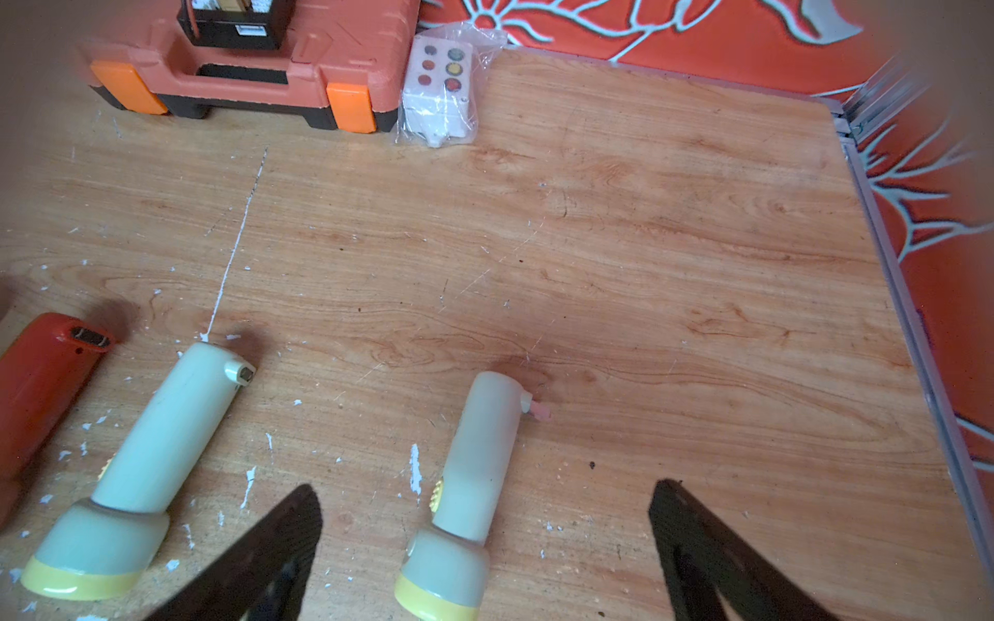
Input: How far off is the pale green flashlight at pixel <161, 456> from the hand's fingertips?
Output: roughly 211 mm
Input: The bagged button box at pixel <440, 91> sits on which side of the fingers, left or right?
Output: Left for the bagged button box at pixel <440, 91>.
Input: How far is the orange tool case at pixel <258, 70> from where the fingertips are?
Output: 378 mm from the fingertips.
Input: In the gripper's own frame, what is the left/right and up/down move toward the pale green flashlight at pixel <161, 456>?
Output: Shift 184 mm left and 72 mm down.
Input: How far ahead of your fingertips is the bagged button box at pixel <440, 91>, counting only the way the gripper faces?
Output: The bagged button box at pixel <440, 91>: 292 mm.
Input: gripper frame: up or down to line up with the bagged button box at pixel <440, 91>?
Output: Shift up.
